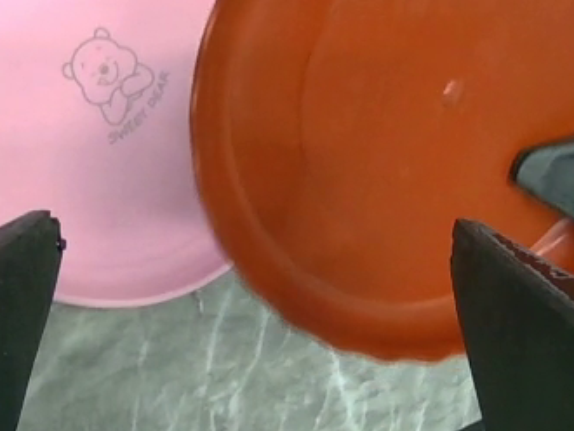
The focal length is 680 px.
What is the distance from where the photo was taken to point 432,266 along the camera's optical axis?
0.241 metres

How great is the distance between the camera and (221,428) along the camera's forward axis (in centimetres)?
34.5

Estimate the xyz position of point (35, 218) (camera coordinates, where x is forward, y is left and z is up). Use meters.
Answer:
(0.138, 0.051, 0.000)

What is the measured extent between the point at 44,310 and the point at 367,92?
113 mm

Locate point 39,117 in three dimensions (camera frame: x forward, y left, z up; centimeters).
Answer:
(28.7, 10.6, 4.2)

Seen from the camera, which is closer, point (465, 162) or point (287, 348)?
point (465, 162)

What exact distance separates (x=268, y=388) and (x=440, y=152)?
0.186 m

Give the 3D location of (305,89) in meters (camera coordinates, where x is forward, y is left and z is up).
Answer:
(0.195, -0.005, 0.037)

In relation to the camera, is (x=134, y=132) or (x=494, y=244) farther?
(x=134, y=132)

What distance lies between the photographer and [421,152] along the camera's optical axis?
224 mm

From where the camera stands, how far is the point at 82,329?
11.83 inches

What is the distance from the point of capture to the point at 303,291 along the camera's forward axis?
0.220m

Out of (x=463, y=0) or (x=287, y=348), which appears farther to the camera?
(x=287, y=348)

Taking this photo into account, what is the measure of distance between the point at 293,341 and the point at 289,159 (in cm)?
19.0

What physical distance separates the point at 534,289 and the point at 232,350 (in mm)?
262

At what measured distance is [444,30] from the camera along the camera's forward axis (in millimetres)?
207

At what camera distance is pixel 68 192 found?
0.969 ft

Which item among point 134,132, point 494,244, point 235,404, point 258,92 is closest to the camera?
point 494,244

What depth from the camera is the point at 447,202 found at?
236mm

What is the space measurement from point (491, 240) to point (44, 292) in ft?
0.293

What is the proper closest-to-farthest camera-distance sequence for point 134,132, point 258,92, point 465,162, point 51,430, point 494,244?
point 494,244, point 258,92, point 465,162, point 51,430, point 134,132

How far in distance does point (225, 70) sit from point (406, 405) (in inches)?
12.07

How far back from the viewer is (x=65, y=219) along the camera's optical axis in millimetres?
294
